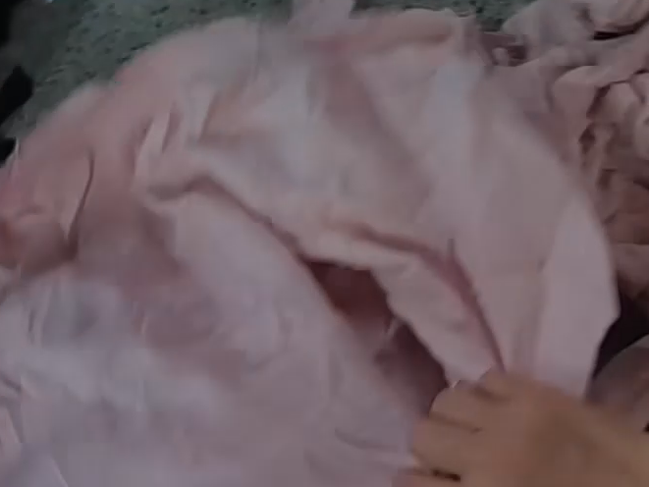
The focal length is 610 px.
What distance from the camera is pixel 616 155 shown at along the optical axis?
51.9 cm

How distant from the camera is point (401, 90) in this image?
41.8 centimetres

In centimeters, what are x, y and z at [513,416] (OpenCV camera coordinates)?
(8.0, 7.4, 24.2)

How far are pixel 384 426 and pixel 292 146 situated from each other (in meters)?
0.19

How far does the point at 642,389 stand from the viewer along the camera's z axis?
0.51 metres

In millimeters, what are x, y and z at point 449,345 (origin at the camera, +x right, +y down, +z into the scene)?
(70, 57, 331)

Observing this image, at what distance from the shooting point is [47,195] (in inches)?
19.63

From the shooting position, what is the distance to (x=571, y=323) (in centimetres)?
29.5

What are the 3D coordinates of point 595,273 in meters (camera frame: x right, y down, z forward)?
(0.145, 0.014, 0.303)

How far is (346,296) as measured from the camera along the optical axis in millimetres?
424

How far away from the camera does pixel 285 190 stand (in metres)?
0.40

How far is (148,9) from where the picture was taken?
0.77m

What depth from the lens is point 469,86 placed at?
0.39 meters
